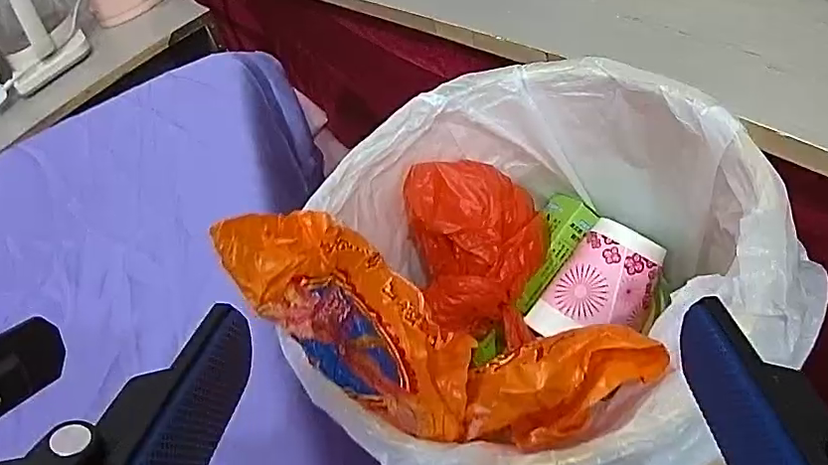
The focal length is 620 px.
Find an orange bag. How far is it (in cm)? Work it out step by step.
Pixel: (476, 228)
Edges: (463, 161), (498, 323)
Size in the image = √((498 - 463)² + (323 - 161)²) = 166 px
Physical size ≈ 10.1 cm
Depth = focal length × physical size / size in the image = 620 × 10.1 / 166 = 37.7 cm
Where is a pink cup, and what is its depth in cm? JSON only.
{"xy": [609, 277], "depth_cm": 36.4}
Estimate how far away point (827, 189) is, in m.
0.30
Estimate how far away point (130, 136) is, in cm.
51.9
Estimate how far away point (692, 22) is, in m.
0.40
